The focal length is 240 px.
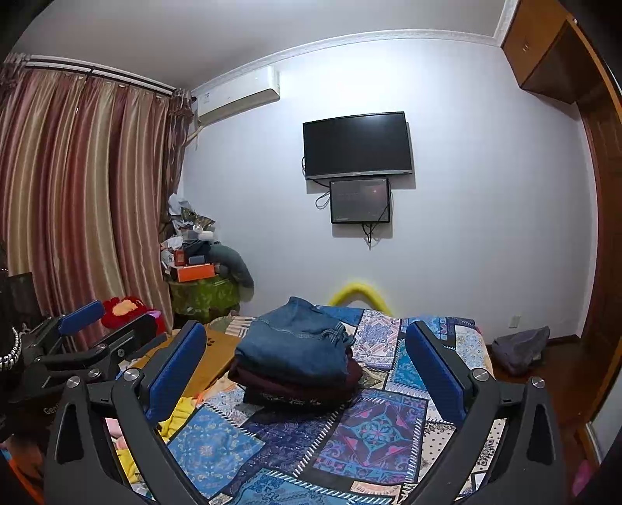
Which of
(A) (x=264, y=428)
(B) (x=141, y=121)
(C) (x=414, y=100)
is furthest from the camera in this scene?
(B) (x=141, y=121)

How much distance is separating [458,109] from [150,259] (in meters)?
2.57

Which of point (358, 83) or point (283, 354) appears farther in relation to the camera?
point (358, 83)

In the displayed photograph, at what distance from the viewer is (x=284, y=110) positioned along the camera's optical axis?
63.67 inches

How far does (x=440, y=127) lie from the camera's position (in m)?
1.24

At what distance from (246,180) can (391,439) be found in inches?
74.57

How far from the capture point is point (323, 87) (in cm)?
147.3

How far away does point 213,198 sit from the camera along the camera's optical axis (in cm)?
197.9

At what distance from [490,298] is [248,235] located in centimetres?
191.9

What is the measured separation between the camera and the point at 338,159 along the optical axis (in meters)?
1.48

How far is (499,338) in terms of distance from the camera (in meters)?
1.17

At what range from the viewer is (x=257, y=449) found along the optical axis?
1.262 feet

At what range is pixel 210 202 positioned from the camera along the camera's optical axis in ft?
6.56

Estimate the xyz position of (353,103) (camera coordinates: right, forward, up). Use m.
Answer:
(0.350, 1.423, 1.097)

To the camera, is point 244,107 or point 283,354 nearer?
point 283,354

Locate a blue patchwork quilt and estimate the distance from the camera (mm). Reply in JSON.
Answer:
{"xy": [373, 427], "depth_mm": 403}

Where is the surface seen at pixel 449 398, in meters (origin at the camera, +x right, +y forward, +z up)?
(0.055, 0.067, -0.053)

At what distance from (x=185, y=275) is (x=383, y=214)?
1.40 m
